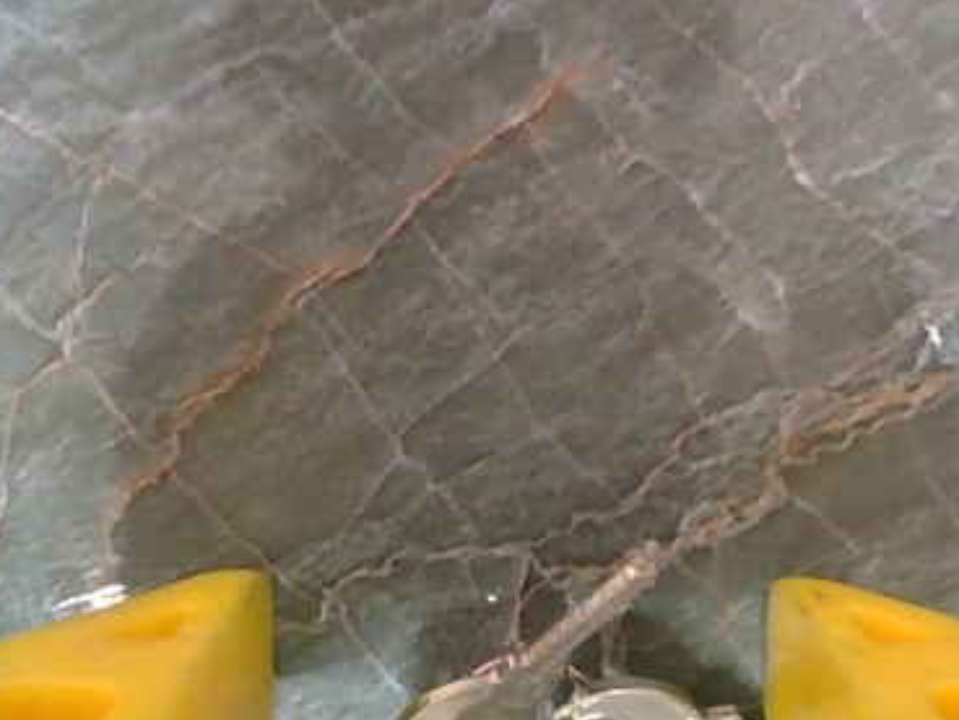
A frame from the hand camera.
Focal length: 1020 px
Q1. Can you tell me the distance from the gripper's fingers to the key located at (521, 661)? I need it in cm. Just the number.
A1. 0.4

